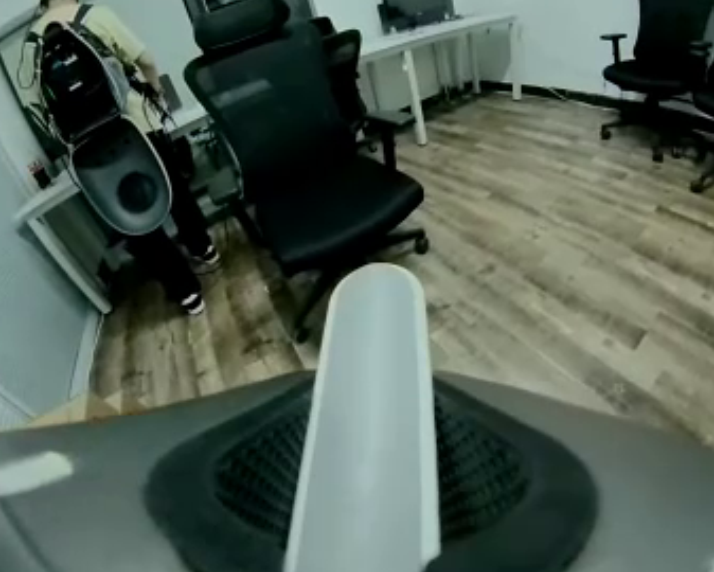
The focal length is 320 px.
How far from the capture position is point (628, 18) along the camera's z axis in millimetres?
1236

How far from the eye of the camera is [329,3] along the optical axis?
70.75 inches

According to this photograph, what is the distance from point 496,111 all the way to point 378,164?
1.845m

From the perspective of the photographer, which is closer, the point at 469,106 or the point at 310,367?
the point at 310,367

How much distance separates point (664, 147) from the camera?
1.345 m

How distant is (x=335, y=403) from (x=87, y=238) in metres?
2.565

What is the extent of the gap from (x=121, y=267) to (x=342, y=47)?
2111 mm

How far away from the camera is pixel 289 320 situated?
4.372 ft

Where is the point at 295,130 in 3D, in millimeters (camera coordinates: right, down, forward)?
(-238, -573, 1098)

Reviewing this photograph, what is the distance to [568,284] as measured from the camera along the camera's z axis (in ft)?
3.450

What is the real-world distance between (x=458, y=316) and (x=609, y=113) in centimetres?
214.0

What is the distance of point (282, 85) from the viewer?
1.020m

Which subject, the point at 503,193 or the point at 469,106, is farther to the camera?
the point at 469,106

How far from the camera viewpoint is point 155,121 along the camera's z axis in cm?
116.2

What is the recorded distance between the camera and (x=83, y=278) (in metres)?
1.570

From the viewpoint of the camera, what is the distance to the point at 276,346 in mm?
1260

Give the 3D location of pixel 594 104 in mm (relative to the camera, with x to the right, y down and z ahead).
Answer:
(1902, -1357, 1906)

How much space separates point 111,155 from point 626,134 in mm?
2786

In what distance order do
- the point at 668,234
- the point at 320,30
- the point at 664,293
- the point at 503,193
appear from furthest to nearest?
the point at 503,193, the point at 320,30, the point at 668,234, the point at 664,293

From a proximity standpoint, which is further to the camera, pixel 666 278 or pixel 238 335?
pixel 238 335

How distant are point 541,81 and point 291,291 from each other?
2.641m

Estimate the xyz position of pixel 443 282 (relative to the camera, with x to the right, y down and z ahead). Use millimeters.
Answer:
(339, -7, 1245)

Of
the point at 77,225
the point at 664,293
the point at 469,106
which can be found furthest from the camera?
the point at 469,106
